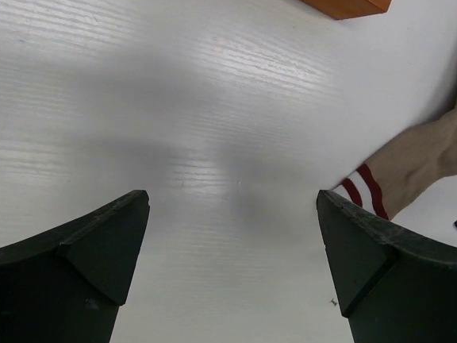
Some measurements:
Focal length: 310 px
Cutting the photo along a vertical line between the red-and-white striped cuff at (x=359, y=187) and the tan sock at (x=447, y=146), which half, right or left, would the red-and-white striped cuff at (x=359, y=187) end up in?

Left.

If the red-and-white striped cuff at (x=359, y=187) is towed to the right on screen, is it being pulled toward the tan sock at (x=447, y=146)?

Yes.

